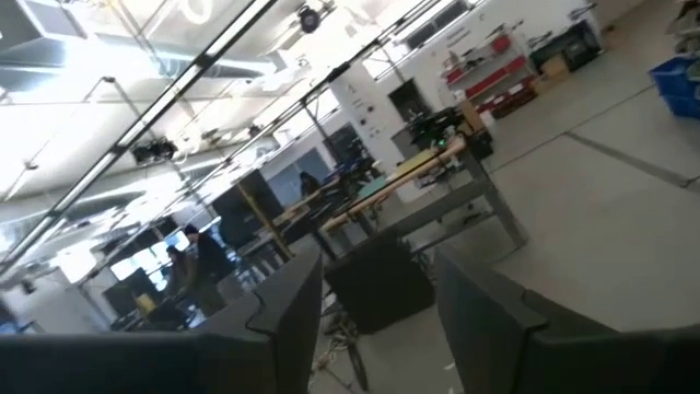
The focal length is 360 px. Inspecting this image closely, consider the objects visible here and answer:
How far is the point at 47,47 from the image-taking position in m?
2.264

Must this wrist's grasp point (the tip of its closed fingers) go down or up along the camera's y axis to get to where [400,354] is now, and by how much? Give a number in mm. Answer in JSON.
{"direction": "down", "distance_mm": 937}

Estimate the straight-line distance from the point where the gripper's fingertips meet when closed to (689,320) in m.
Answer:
1.843

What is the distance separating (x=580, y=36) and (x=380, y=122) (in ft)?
10.688

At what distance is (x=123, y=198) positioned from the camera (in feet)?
15.898

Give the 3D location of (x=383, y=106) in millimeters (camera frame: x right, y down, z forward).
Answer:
(544, -1390, 5307)

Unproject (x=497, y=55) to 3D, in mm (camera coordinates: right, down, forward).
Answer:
(2239, -2153, 5255)

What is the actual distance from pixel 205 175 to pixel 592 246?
15.808ft

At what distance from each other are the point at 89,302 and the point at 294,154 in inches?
131.21

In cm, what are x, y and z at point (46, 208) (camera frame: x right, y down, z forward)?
(-330.4, 9.5, 385.9)

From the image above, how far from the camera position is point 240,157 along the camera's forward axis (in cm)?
531.4

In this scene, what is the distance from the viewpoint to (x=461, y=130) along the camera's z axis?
9.436 ft

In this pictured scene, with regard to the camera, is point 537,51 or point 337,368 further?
point 537,51

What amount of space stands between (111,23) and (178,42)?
0.654 m

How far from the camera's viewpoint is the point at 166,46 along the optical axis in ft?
11.167

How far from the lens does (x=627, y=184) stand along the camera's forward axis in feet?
8.104

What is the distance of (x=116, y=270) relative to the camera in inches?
183.67

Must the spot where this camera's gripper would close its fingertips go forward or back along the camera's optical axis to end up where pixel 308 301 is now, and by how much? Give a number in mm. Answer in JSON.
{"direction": "back", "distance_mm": 29}

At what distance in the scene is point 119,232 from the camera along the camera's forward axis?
4.787 metres

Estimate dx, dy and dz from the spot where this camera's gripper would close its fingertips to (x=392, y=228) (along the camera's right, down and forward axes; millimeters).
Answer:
(336, 200, 2622)

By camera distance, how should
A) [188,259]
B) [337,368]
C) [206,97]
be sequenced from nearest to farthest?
[337,368], [188,259], [206,97]

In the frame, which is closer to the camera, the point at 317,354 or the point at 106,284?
the point at 317,354

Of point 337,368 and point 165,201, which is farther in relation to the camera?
point 165,201

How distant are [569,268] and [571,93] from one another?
4138mm

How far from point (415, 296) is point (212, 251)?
2949mm

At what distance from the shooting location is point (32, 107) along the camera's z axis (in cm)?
313.6

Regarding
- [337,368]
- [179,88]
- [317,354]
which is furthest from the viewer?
[179,88]
